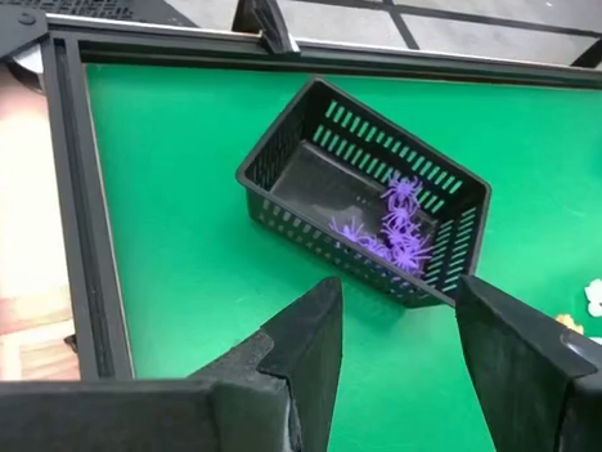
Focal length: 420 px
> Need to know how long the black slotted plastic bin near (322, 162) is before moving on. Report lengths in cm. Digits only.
15.3
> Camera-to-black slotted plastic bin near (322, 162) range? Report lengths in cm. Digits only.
31.9
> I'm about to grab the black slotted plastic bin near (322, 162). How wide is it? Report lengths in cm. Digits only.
10.8
